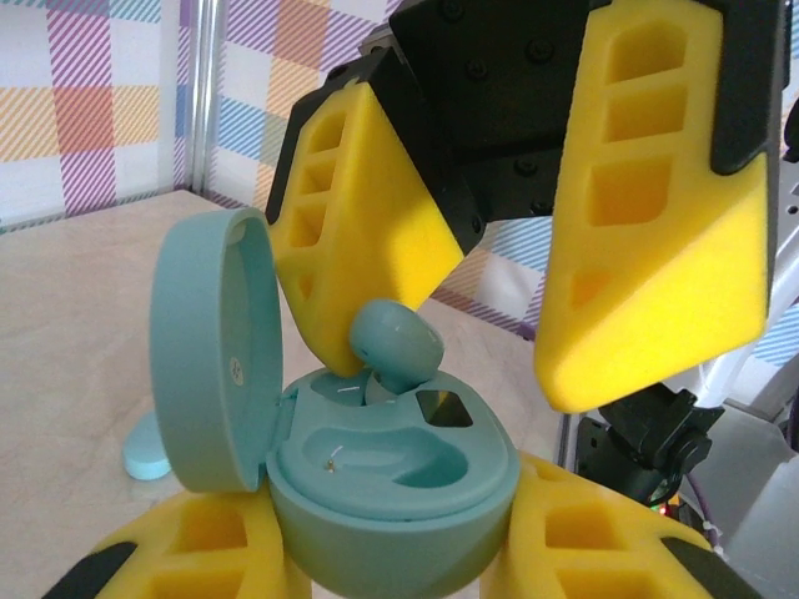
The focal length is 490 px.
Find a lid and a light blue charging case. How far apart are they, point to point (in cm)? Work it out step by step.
Lid: pixel (215, 311), depth ≈ 5.2 cm
Light blue charging case: pixel (392, 492), depth ≈ 6.1 cm
Gap in the image plane ≈ 3.0 cm
Depth gap = 6.1 − 5.2 = 0.9 cm
Distance = √(gap in the image plane² + depth gap²) = √(3.0² + 0.9²) = 3.1 cm
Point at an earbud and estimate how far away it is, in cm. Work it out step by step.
Location: (392, 337)
Opposite edges: (359, 356), (436, 333)
Apparent span = √((436 − 359)² + (356 − 333)²) = 80 px
Actual span ≈ 1.6 cm
Distance = focal length × actual span / apparent span = 490 × 1.6 / 80 = 9.8 cm
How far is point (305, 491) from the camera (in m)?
0.063
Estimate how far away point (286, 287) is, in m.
0.101
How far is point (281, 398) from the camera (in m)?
0.087
